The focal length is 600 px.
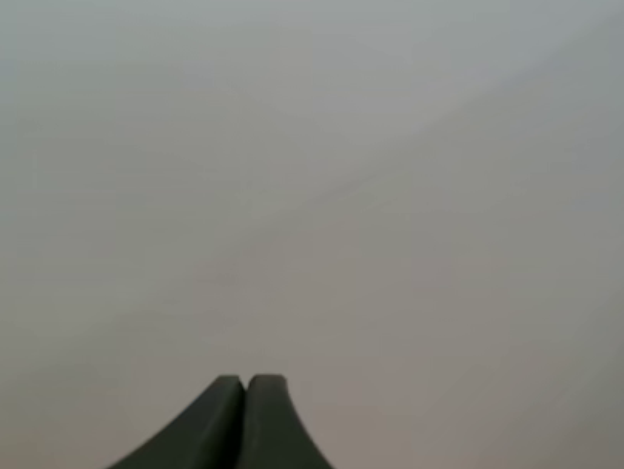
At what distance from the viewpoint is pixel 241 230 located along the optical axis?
16.76 inches

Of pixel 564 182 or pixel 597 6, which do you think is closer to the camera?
pixel 597 6

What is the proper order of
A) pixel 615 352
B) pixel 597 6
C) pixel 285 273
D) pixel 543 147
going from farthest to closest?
pixel 615 352 > pixel 285 273 > pixel 543 147 > pixel 597 6

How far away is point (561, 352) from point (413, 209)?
0.599ft

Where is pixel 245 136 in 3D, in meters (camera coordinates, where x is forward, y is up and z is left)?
(0.395, 0.065, 0.044)

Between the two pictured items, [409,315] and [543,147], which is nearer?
[543,147]

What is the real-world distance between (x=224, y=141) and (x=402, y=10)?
14.0 cm

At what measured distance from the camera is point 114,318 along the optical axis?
45.8 centimetres

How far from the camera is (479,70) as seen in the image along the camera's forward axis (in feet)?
1.25

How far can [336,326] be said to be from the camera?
1.521 ft

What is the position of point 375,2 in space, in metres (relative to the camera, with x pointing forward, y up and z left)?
(0.360, 0.140, -0.038)

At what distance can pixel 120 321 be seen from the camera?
18.07 inches

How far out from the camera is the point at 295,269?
440mm

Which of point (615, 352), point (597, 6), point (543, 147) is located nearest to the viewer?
point (597, 6)

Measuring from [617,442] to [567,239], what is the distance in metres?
0.22

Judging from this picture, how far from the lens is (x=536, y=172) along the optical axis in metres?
0.41

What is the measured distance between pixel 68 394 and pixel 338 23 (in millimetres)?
361

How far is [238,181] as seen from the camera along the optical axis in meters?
0.41

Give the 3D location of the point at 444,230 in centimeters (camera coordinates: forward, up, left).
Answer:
(42.9, 0.3, -9.5)

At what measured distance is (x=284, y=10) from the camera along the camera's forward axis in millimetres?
361

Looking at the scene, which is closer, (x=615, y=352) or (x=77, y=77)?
(x=77, y=77)

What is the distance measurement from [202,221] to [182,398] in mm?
165
